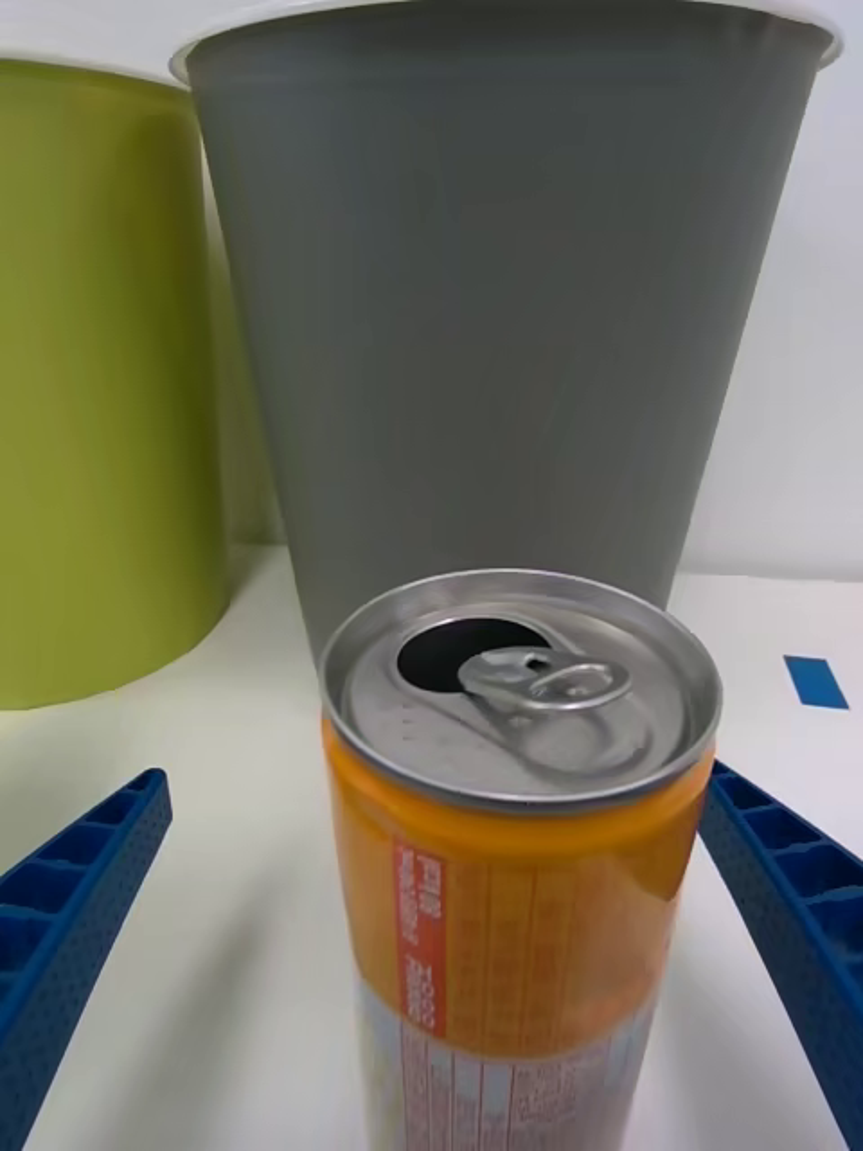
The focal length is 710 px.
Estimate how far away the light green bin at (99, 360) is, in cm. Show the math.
Physical span ≈ 22.9 cm
Opposite edges: (114, 74), (114, 686)
Span in the image = 686 − 74 = 612 px
Depth = focal length × physical span ÷ span in the image = 710 × 22.9 ÷ 612 = 26.6 cm
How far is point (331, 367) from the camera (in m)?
0.206
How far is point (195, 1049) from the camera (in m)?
0.176
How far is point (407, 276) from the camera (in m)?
0.182
